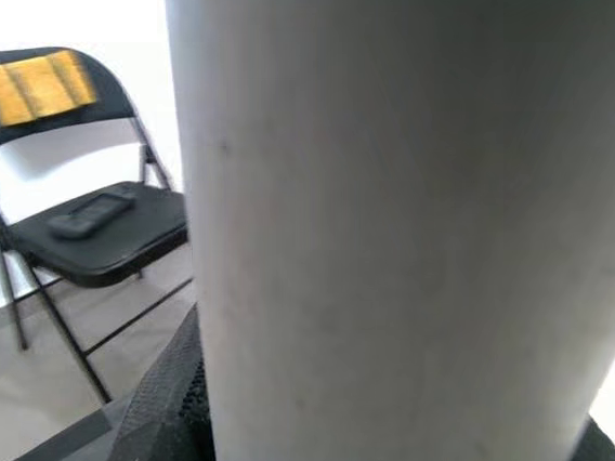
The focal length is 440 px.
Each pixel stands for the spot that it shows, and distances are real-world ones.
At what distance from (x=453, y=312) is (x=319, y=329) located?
0.052 feet

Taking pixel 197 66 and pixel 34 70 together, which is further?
pixel 34 70

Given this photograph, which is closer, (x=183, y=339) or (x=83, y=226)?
(x=183, y=339)

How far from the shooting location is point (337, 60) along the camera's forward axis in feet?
0.138

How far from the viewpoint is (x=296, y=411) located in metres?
0.060

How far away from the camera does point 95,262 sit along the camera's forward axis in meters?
0.786

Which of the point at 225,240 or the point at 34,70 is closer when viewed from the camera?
the point at 225,240

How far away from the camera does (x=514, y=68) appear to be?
0.041m

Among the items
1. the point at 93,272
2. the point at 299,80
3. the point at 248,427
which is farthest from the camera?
the point at 93,272

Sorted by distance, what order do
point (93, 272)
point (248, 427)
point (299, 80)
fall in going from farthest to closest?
point (93, 272) → point (248, 427) → point (299, 80)

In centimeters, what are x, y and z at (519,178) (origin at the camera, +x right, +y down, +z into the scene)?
(2.2, -0.5, 4.5)

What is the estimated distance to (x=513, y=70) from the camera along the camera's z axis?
0.136ft

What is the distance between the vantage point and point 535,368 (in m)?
0.056

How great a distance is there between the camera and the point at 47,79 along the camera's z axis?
0.896 m

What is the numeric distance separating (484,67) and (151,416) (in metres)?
0.061

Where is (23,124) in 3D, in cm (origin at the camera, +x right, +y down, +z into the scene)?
(-58.9, -21.8, 87.5)

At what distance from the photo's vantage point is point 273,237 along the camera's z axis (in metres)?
0.051

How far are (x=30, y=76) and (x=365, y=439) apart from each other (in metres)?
1.060

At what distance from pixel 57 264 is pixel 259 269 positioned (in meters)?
0.871

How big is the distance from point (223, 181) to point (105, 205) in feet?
3.160

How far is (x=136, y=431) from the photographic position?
60 millimetres

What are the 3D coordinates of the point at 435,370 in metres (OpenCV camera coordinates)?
(0.016, 0.018, 0.054)
